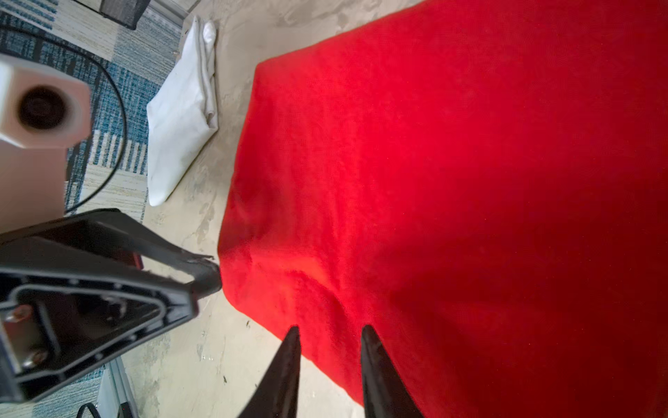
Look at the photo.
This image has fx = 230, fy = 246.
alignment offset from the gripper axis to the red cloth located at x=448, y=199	Right by 5.7 cm and up by 4.1 cm.
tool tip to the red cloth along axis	3.7 cm.
